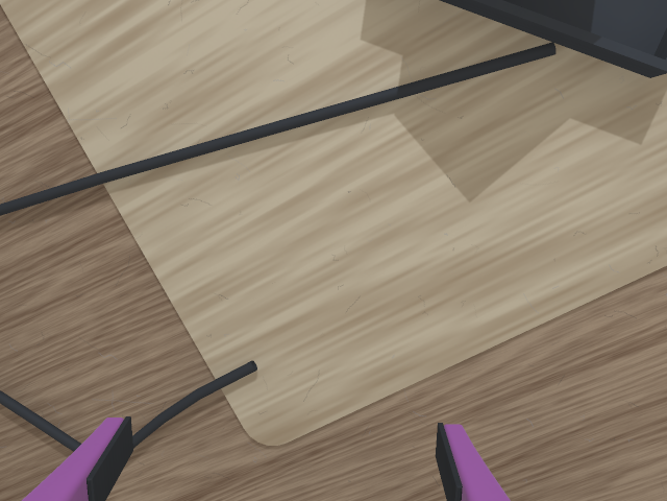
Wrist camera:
Straight-line distance, the surface at (288, 266) to the surface at (465, 167): 0.077 meters.
Looking through the camera, the surface at (288, 266) is about 0.237 meters away.
The surface at (64, 324) lies at roughly 0.253 meters from the camera.
